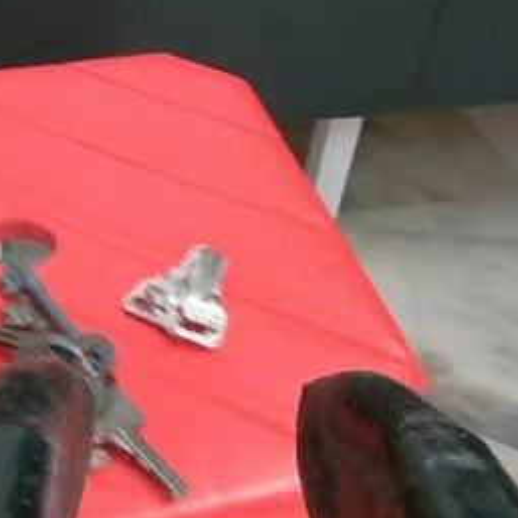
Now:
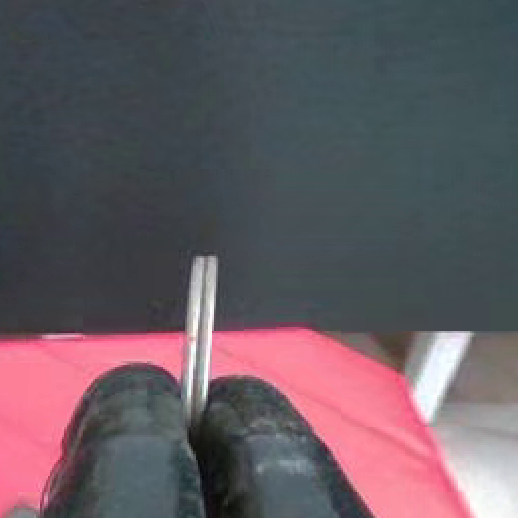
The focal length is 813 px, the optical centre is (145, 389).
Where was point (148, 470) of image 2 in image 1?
on the gripper
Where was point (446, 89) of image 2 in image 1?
out of view
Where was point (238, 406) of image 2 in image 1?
on the gripper
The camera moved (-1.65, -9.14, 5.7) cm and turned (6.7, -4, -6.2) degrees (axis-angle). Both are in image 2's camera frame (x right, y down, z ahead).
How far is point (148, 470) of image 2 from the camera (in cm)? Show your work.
Match in image 1: it moves with the camera, so can't triangulate
Estimated depth ~ 6.5 cm
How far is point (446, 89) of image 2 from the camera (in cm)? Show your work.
Match in image 1: out of view, so can't triangulate
Estimated depth ~ 55.5 cm
